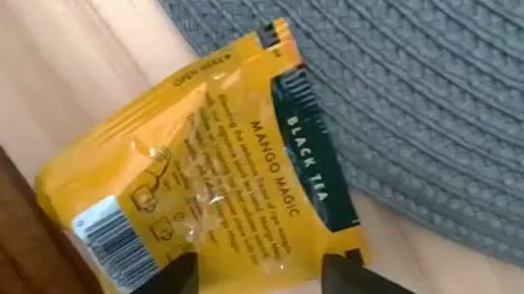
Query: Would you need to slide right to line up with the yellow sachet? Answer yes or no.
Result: No
